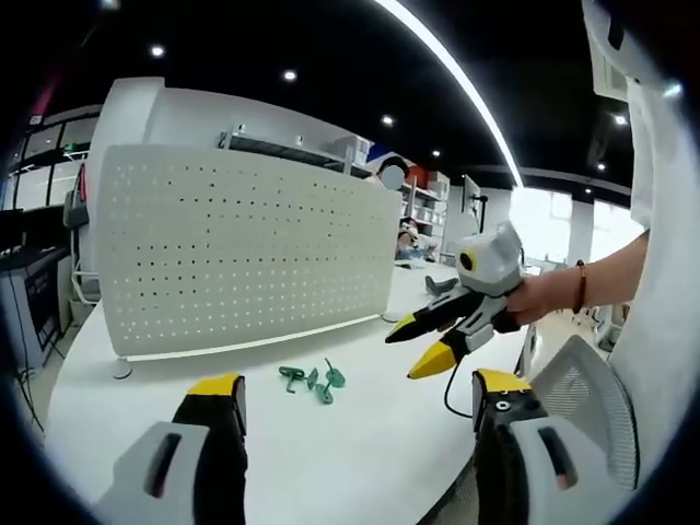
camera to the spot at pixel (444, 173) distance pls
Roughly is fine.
About 4815 mm.
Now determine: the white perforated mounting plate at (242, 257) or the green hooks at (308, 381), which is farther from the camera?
That would be the white perforated mounting plate.
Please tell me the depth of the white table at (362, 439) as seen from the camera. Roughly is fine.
Depth: 241 mm.
